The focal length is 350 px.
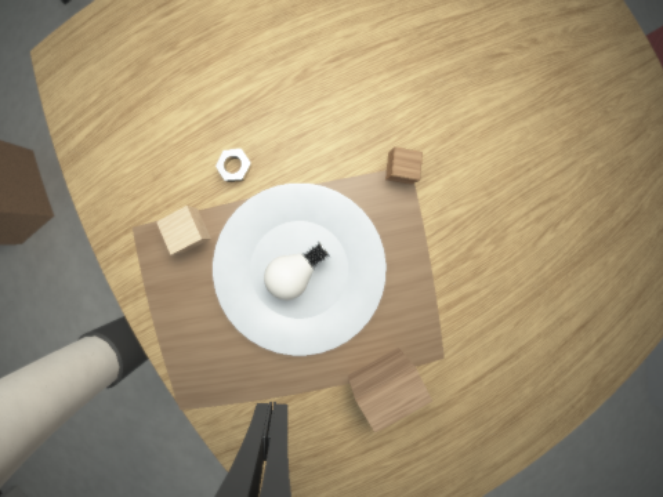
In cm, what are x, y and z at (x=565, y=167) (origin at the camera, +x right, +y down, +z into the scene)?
(38.9, -13.1, 48.0)

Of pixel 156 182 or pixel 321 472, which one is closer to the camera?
pixel 156 182

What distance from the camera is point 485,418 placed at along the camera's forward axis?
1.580ft

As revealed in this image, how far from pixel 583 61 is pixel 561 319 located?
480 millimetres

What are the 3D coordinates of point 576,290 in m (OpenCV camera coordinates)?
(0.414, 0.070, 0.489)

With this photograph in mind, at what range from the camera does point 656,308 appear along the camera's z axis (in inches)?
20.21

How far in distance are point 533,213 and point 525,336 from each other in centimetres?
19.0

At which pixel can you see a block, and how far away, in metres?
[388, 390], 0.384 metres

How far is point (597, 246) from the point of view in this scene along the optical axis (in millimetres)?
491

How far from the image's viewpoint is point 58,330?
1.221 metres

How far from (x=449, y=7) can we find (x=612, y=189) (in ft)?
1.401

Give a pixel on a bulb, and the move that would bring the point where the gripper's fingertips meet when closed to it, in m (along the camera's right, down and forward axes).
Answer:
[293,272], offset (-0.023, -0.032, 0.280)

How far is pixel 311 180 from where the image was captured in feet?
1.470

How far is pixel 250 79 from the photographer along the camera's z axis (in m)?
0.437

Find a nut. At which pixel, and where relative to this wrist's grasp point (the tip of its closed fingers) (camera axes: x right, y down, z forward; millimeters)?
(228, 159), offset (-112, -175, 315)

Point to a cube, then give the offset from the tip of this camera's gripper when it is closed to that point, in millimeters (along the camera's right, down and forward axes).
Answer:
(183,229), offset (-157, -82, 278)

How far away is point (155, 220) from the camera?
43.2 cm

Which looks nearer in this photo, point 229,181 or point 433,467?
point 229,181

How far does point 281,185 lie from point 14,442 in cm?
40.3

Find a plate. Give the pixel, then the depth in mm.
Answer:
(332, 285), 450 mm

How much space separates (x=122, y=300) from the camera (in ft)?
1.415
